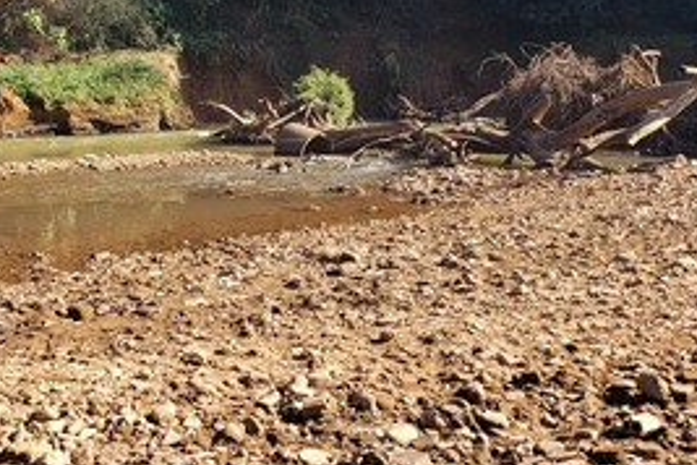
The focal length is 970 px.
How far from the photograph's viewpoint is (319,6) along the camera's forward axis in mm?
33585

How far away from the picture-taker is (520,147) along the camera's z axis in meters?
17.2

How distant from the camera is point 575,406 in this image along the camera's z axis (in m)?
4.71

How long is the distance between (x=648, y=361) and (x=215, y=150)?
16.0 m

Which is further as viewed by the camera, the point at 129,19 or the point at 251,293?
the point at 129,19

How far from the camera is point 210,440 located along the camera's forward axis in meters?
4.16

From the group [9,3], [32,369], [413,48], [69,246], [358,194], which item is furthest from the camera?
[413,48]

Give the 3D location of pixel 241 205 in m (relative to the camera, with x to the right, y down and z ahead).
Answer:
(-1.45, -0.37, 12.96)

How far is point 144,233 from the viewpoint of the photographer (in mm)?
10885

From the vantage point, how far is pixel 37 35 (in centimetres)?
2636

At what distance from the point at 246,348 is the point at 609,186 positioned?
872 cm

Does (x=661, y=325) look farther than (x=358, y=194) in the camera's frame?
No

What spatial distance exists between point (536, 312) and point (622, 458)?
2.21 m

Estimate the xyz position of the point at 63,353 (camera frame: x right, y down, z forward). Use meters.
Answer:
(-1.68, 0.72, 5.62)

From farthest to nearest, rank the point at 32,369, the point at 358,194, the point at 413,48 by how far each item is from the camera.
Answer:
the point at 413,48
the point at 358,194
the point at 32,369

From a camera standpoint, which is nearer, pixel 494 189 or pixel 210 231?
pixel 210 231

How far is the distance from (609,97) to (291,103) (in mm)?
7925

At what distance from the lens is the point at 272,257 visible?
28.6 ft

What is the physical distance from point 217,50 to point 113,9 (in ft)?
12.0

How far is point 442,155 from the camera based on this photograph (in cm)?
1746

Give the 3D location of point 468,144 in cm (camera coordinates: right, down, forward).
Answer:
(219, -164, 1828)

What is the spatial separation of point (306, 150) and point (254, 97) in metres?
10.7

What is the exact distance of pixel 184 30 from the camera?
29.5 meters
